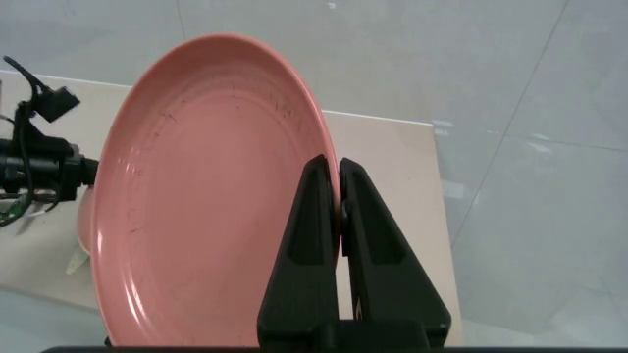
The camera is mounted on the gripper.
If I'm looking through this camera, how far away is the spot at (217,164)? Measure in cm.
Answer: 16.9 centimeters.
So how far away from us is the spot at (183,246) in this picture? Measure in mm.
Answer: 174 millimeters or so.
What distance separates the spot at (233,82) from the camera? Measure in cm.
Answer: The camera is 16.0 centimeters from the spot at (233,82).
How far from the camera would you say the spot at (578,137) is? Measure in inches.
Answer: About 27.8 inches.
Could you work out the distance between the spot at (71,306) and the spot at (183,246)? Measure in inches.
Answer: It comes to 12.7 inches.
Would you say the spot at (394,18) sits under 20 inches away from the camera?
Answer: no
